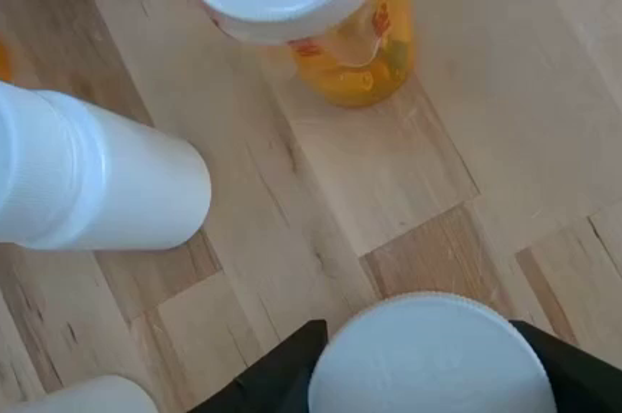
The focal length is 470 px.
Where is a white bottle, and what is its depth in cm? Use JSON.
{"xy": [56, 165], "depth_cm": 10.1}
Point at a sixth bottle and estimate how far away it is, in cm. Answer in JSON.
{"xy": [428, 395], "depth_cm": 8.0}
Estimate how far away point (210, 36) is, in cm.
16.1
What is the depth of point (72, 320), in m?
0.173
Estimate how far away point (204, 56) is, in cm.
16.2
